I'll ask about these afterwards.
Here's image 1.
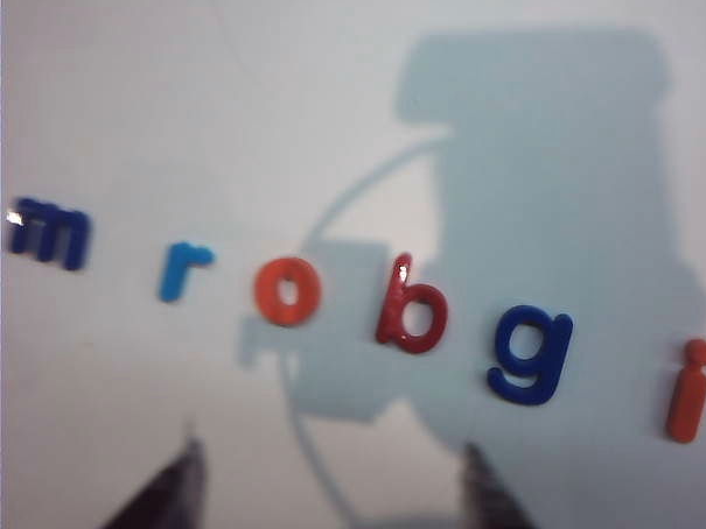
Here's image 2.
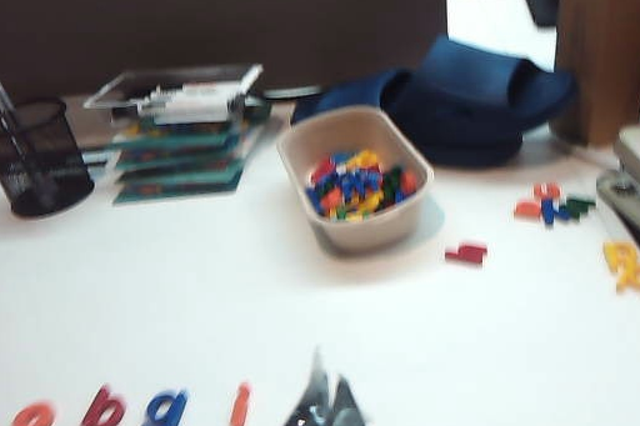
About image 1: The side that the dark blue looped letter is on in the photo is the right.
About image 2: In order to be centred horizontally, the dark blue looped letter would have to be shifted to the right.
